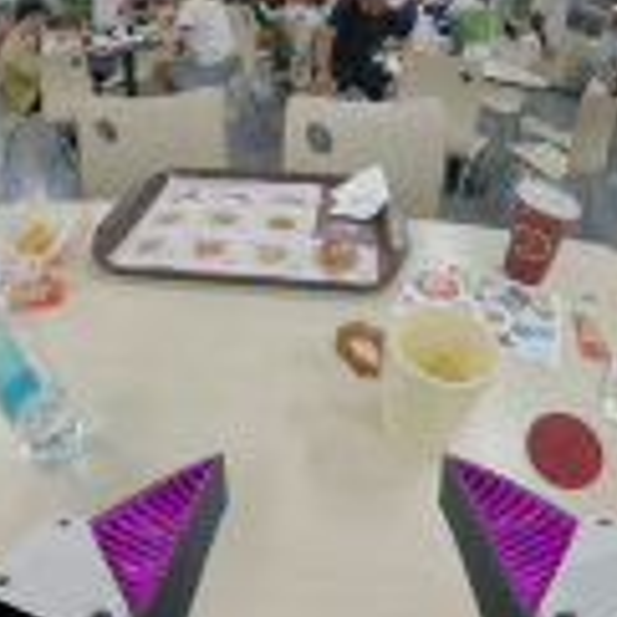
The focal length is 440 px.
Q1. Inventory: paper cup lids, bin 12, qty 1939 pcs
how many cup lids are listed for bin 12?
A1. Bin 12 lists 1939 pcs of paper cup lids.

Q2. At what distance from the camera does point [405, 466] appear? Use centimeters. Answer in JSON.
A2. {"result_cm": 36.1}

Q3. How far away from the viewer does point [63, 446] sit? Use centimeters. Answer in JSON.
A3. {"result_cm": 33.1}

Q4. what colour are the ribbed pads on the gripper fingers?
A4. The ribbed pads are purple.

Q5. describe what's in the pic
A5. A gripper is over a table holding a lined serving tray, a mug, a paper cup, a clear bottle and some wrappers, with chairs and seated people behind.

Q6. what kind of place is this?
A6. a busy fast-food style dining area

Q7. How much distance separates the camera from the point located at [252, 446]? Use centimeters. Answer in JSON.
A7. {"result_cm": 37.2}

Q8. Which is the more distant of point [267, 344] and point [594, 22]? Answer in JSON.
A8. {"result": "point [594, 22]"}

